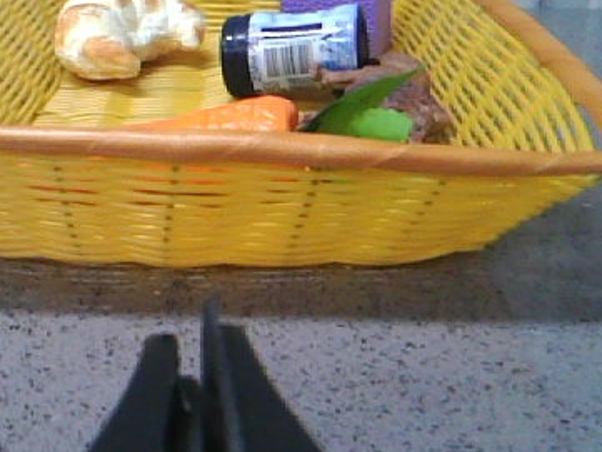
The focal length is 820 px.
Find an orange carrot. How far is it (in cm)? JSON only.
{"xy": [265, 112], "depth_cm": 33.4}
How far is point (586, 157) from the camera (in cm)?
25.2
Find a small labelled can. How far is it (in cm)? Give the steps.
Pixel: (274, 54)
Edges: (222, 58), (367, 44)
Apparent size = √((367 - 222)² + (58 - 44)²) = 146 px
True size ≈ 8.0 cm
Distance from the camera = focal length × true size / apparent size = 820 × 8.0 / 146 = 44.9 cm
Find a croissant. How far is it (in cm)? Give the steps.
Pixel: (114, 29)
Edges: (55, 32), (202, 32)
Apparent size = 202 - 55 = 147 px
True size ≈ 9.3 cm
Distance from the camera = focal length × true size / apparent size = 820 × 9.3 / 147 = 51.9 cm
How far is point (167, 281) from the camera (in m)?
0.31
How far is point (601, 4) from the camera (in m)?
0.72
